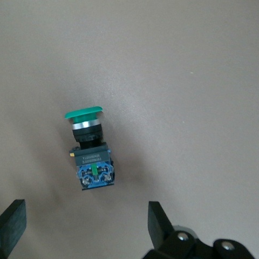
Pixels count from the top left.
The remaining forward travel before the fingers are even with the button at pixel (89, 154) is 1.5 in.
